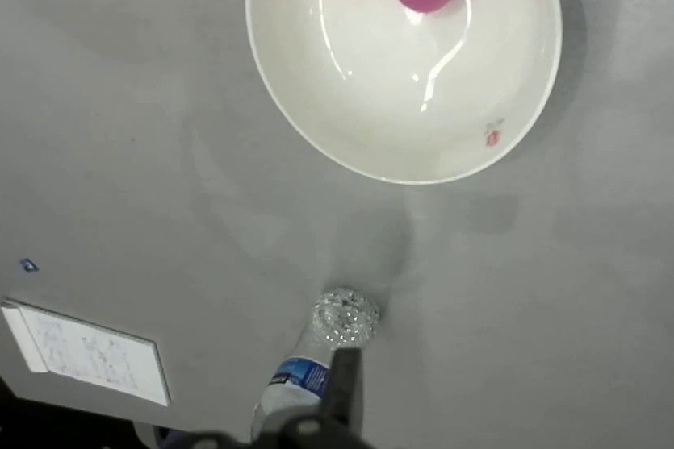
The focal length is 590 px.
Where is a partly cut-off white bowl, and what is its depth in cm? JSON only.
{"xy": [403, 106], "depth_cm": 39.3}
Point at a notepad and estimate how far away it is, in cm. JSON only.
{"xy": [96, 354], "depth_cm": 77.7}
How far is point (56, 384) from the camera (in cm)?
86.7
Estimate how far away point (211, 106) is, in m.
0.471
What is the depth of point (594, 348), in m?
0.532
